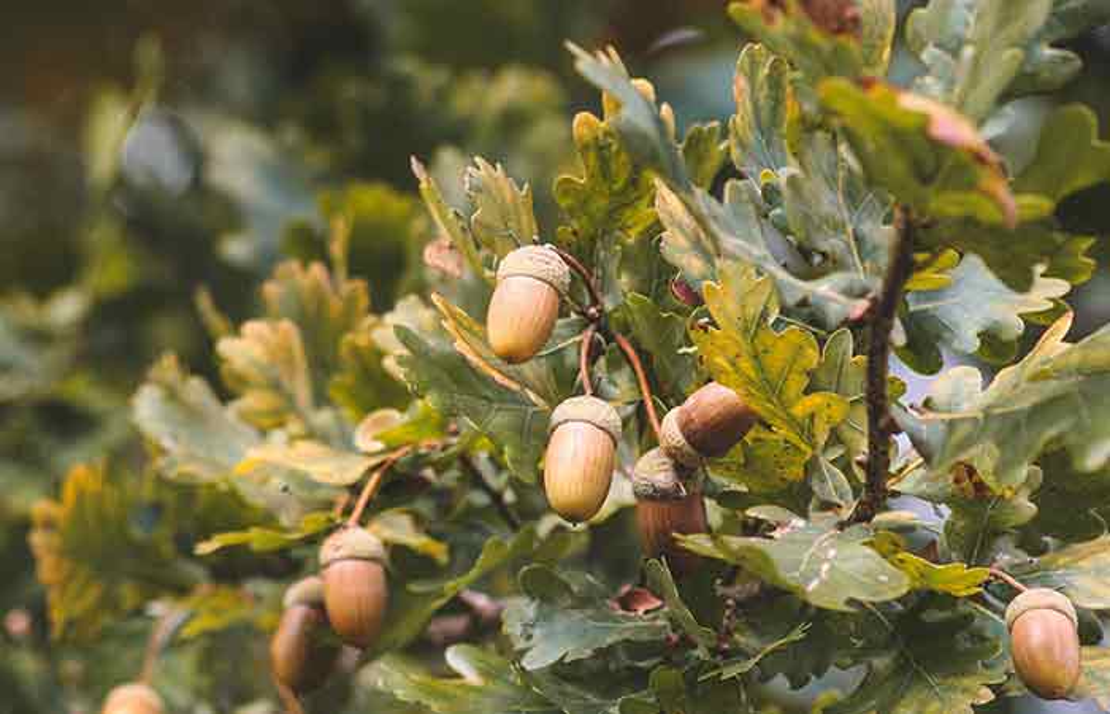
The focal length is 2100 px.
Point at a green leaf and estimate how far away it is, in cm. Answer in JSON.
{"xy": [811, 560], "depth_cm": 43.4}
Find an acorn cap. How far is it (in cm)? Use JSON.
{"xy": [587, 414], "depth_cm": 46.6}
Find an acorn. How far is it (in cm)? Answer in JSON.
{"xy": [581, 456], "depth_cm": 45.9}
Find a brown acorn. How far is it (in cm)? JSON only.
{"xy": [666, 508], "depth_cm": 47.8}
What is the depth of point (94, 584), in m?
0.672
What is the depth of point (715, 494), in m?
0.494
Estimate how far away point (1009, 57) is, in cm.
41.6
